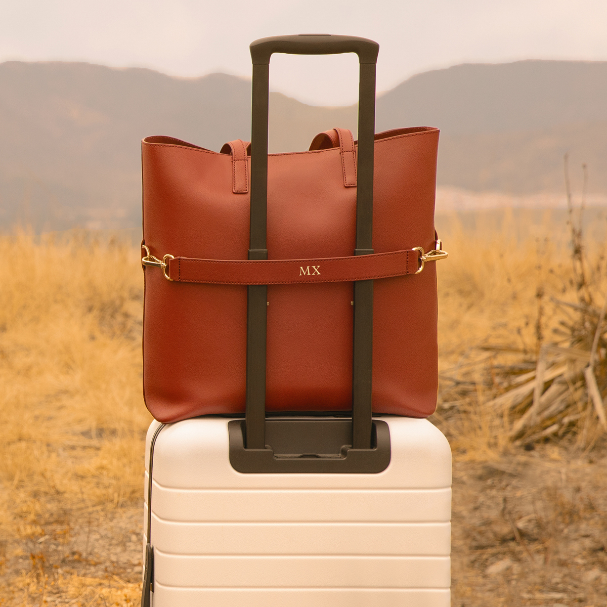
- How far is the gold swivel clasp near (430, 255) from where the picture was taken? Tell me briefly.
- The distance from the camera to the gold swivel clasp near (430, 255) is 128.2 cm.
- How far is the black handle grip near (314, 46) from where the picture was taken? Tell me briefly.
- The distance from the camera to the black handle grip near (314, 46) is 125.1 cm.
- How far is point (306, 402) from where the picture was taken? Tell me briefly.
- The distance from the camera to point (306, 402) is 127.9 cm.
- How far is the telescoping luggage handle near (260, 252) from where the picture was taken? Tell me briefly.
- The distance from the camera to the telescoping luggage handle near (260, 252) is 124.0 cm.
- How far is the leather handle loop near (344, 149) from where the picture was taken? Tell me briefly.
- The distance from the camera to the leather handle loop near (344, 149) is 128.2 cm.
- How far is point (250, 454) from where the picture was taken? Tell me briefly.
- The distance from the camera to point (250, 454) is 125.7 cm.
